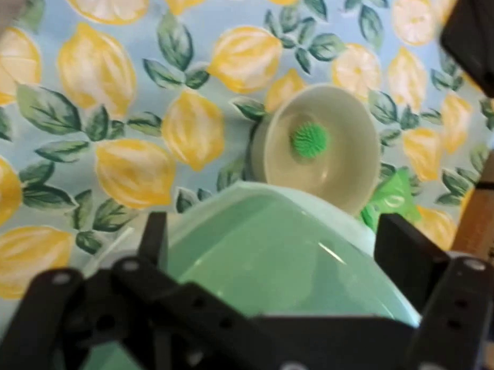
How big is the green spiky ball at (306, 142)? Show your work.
Actual size ≈ 4.1 cm
Opposite edges: (296, 153), (322, 127)
Size in pixels = sqrt((322 - 296)^2 + (153 - 127)^2) = 37 px
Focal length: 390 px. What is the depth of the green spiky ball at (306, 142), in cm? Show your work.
Distance = focal length * actual size / size in pixels = 390 * 4.1 / 37 = 43.2 cm
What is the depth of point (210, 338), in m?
0.080
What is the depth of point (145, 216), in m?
0.393
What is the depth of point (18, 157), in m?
0.341
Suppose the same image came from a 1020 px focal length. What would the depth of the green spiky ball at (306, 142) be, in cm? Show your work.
Distance = focal length * actual size / size in pixels = 1020 * 4.1 / 37 = 113.0 cm
